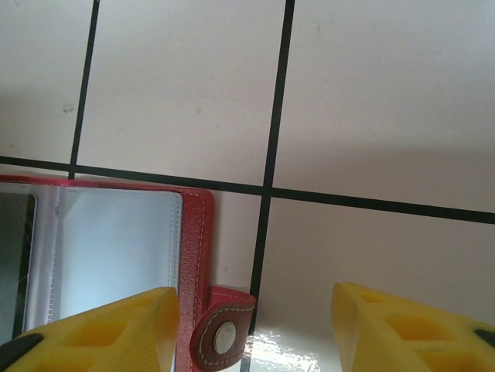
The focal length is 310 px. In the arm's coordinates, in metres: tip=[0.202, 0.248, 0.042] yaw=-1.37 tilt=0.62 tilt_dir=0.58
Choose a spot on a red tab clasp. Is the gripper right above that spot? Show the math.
Red tab clasp: at (223, 335)
Spot straight below the gripper: (274, 281)
Gap right in the image: about -0.016 m
Gap up in the image: about -0.017 m
Image right, in the arm's axes = (cos(yaw), sin(yaw)) = (cos(-1.37), sin(-1.37)) = (0.199, -0.980)
Image up, in the arm's axes = (-sin(yaw), cos(yaw)) = (0.980, 0.199)
Move = gap right * image right + gap up * image up = -0.016 * (0.199, -0.980) + (-0.017) * (0.980, 0.199) = (-0.020, 0.012) m
New position = tip + move = (0.202, 0.248) + (-0.020, 0.012) = (0.182, 0.260) m
Length of the move = sqrt((-0.020)^2 + 0.012^2) = 0.023 m
Lined up (within 0.02 m)? 0.023 >= 0.02, so no
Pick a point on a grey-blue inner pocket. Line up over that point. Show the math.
Grey-blue inner pocket: at (115, 247)
Spot straight below the gripper: (274, 281)
Gap right in the image: about -0.072 m
Gap up in the image: about 0.014 m
Image right, in the arm's axes = (cos(yaw), sin(yaw)) = (cos(-1.37), sin(-1.37)) = (0.199, -0.980)
Image up, in the arm's axes = (-sin(yaw), cos(yaw)) = (0.980, 0.199)
Move = gap right * image right + gap up * image up = -0.072 * (0.199, -0.980) + 0.014 * (0.980, 0.199) = (-0.001, 0.073) m
New position = tip + move = (0.202, 0.248) + (-0.001, 0.073) = (0.201, 0.321) m
Length of the move = sqrt((-0.001)^2 + 0.073^2) = 0.073 m
Already lined up (within 0.02 m)? 0.073 >= 0.02, so no
